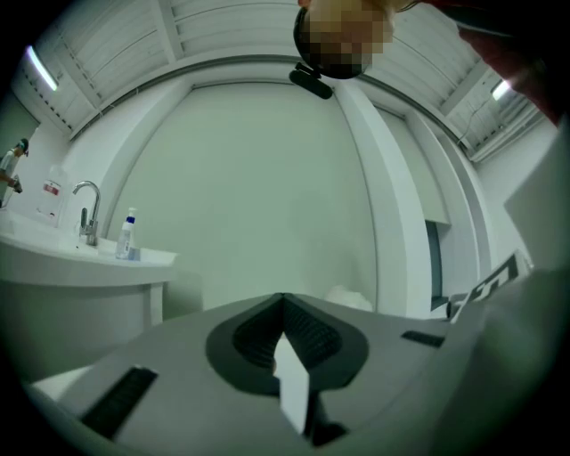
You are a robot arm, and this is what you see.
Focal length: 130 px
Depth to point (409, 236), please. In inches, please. Point (409, 236) sits 17.9 in from the camera.
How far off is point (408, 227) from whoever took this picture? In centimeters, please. From the viewpoint of this photo, point (408, 227) is 46.6 cm away.
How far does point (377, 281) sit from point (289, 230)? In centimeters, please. The straight-line distance between point (289, 230) and point (377, 281) is 49.8 cm.
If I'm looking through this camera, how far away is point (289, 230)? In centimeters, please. Point (289, 230) has a depth from the camera of 56.8 cm.
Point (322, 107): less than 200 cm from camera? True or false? true
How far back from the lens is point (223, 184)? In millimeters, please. Point (223, 184) is at a depth of 586 mm.
